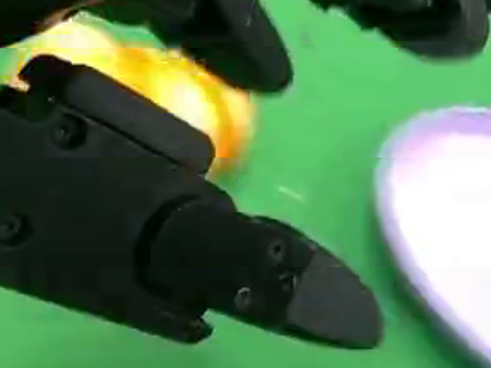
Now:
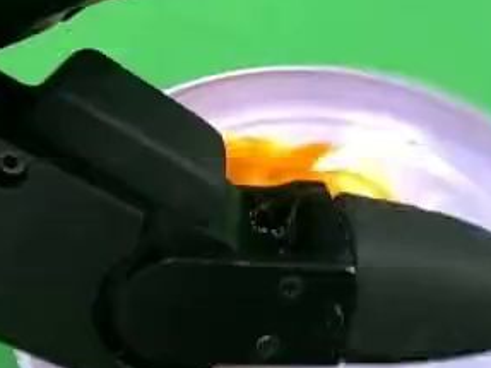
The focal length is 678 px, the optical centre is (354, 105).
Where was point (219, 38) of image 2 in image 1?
[456, 77]
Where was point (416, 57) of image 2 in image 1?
out of view
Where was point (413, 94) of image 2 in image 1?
out of view
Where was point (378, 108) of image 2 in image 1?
out of view
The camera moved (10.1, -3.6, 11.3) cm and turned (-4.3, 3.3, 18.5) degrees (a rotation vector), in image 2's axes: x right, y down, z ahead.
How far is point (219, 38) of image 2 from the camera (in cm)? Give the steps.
In image 1: (456, 77)
Lens distortion: small
Without the rotation = (456, 77) rotated by (4.3, -3.3, -18.5) degrees = (395, 2)
Disparity in x = 395 - 219 = 176 px
Pixels from centre = 395 - 354 = 41 px
Depth = (focal length * move right - pixels from centre * move ahead) / disparity = (678 * 10.1 - 41 * 11.3) / 176 = (6847.8 - 463.3) / 176 = 6384.5 / 176 = 36.3 cm
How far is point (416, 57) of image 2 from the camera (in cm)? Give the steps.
In image 1: out of view, so can't triangulate
Depth by eye: about 37.6 cm
